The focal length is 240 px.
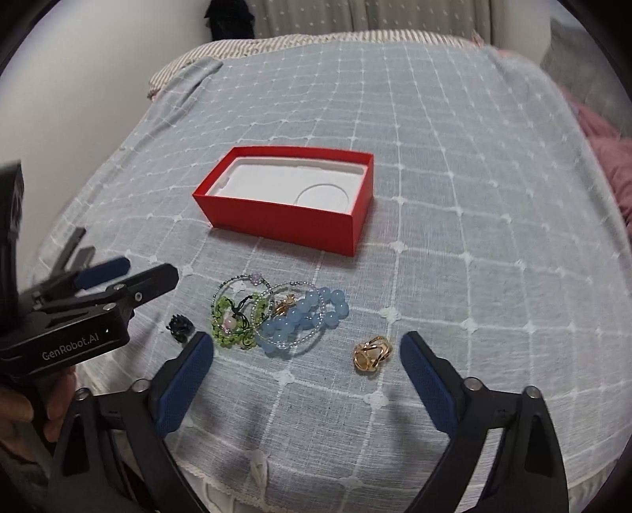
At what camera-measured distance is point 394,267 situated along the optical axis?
0.19 m

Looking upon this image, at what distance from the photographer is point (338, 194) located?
7.70 inches

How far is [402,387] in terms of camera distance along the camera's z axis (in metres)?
0.14

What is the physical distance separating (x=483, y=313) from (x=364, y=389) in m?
0.11

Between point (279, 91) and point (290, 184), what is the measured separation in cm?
42.3

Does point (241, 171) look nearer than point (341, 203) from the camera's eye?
No

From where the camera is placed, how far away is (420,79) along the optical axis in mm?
362

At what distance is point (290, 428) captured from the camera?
133 millimetres

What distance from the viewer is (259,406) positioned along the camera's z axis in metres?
0.14

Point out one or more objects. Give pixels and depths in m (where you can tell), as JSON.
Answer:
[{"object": "bed", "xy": [454, 166], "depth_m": 0.245}, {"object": "green bracelet", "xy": [233, 322]}, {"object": "gold ring", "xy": [371, 353]}, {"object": "blue bracelet", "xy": [306, 320]}]

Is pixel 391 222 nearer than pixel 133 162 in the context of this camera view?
Yes

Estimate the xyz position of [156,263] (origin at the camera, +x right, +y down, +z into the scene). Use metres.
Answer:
(-0.170, -0.003, 0.233)

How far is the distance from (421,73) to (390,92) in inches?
4.42

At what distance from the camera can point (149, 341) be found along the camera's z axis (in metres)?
0.19

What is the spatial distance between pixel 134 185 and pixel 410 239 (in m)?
0.47

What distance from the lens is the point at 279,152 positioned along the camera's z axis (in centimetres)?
22.4

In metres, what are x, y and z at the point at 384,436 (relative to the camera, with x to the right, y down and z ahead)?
(0.048, 0.107, 0.120)

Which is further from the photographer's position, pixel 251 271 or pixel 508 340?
pixel 251 271
